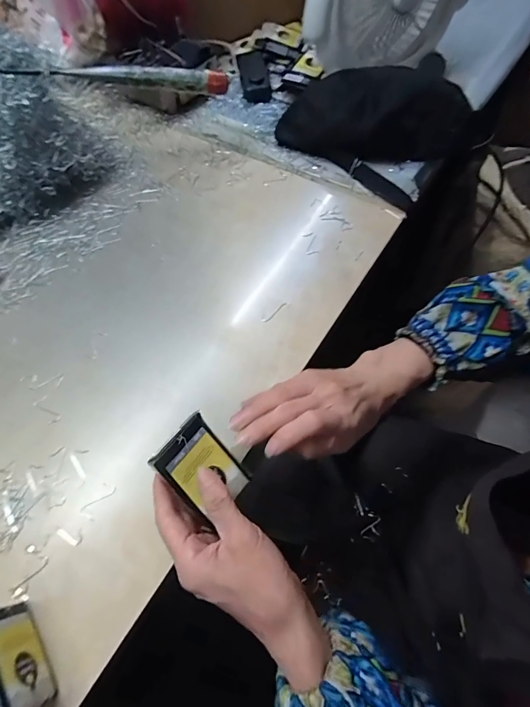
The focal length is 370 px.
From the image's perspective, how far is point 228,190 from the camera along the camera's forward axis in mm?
512

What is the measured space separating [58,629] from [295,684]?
0.205 metres

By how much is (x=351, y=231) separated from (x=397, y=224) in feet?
0.191

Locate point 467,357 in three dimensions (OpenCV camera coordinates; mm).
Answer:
(193, 3, 359)

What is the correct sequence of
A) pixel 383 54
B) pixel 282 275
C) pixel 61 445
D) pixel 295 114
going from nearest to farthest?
pixel 61 445, pixel 282 275, pixel 295 114, pixel 383 54

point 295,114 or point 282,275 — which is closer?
point 282,275

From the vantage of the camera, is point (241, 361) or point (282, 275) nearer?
point (241, 361)

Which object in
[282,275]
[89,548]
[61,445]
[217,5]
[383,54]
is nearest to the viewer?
[89,548]

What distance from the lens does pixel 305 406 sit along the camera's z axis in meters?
0.299

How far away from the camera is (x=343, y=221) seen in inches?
19.09

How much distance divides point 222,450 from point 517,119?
94.3 cm

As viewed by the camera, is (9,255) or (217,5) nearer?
(9,255)

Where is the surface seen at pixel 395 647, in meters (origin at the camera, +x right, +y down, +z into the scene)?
(0.145, 0.327, 0.436)

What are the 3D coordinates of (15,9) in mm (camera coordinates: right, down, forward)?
(-443, -611, 595)

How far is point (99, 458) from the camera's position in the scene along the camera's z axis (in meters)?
0.366

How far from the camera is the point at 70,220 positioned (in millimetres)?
511

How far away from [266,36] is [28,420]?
2.496 ft

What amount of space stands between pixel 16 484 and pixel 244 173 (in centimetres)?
48.3

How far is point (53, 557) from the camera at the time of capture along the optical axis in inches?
13.09

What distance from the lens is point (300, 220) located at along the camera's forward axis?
49.1 cm

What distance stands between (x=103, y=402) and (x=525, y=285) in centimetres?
44.0

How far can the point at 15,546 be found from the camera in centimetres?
33.5

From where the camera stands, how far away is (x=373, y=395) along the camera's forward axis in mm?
341
